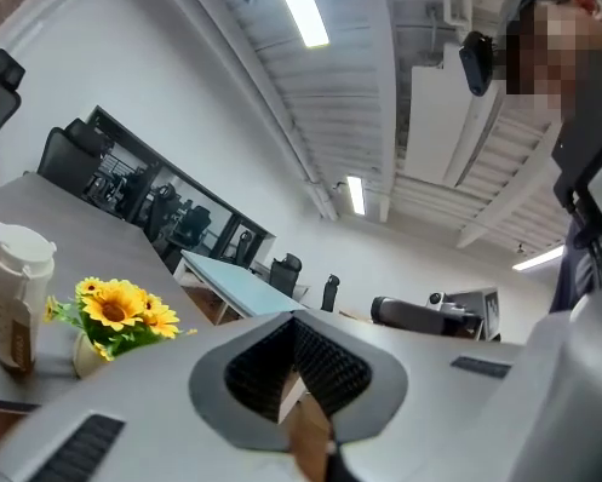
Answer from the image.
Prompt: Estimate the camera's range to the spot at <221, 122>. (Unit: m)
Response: 1.884 m

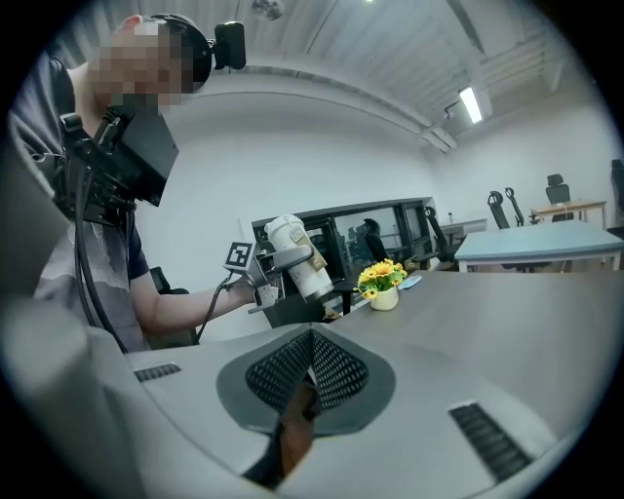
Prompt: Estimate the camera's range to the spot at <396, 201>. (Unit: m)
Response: 2.060 m

